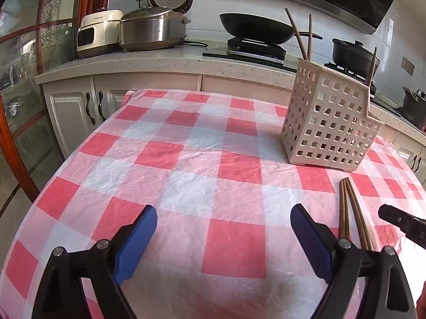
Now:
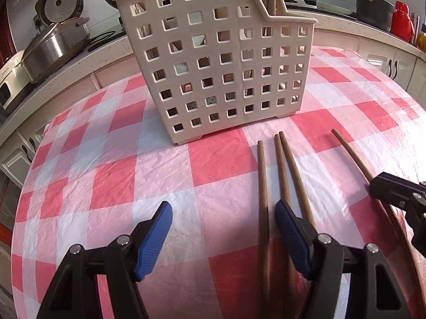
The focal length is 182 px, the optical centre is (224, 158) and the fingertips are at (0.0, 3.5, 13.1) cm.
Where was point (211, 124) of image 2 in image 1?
[314, 159]
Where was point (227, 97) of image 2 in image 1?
[330, 148]
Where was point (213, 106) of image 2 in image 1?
[322, 149]
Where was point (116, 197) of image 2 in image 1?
[246, 178]
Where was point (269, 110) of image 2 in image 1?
[343, 164]
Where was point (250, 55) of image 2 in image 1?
[351, 131]
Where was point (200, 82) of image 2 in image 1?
[325, 134]
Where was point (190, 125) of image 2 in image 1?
[305, 155]
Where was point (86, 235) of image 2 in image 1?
[213, 194]
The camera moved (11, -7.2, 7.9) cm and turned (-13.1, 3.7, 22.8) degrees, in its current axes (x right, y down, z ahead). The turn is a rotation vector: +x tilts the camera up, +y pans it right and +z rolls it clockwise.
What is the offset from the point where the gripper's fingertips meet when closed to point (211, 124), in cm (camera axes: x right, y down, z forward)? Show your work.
Match in image 1: (314, 159)
Lens distortion: too large to triangulate
Estimated depth ≈ 16.4 cm
Right of the camera = (x - centre x) · depth / focal length = (211 - 224) · 16.4 / 182 = -1.2 cm
Down from the camera = (y - centre y) · depth / focal length = (124 - 158) · 16.4 / 182 = -3.1 cm
From the fingertips = (right, down, depth) - fingertips = (-1.2, -3.1, 16.4) - (0.0, 3.5, 13.1) = (-1.2, -6.6, 3.3) cm
Between the fingers? no
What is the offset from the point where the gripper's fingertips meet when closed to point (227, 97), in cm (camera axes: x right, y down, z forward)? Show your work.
Match in image 1: (330, 148)
Lens distortion: too large to triangulate
Estimated depth ≈ 15.1 cm
Right of the camera ≈ 0.3 cm
Down from the camera ≈ -5.3 cm
From the fingertips = (right, down, depth) - fingertips = (0.3, -5.3, 15.1) - (0.0, 3.5, 13.1) = (0.3, -8.8, 2.0) cm
Between the fingers? no
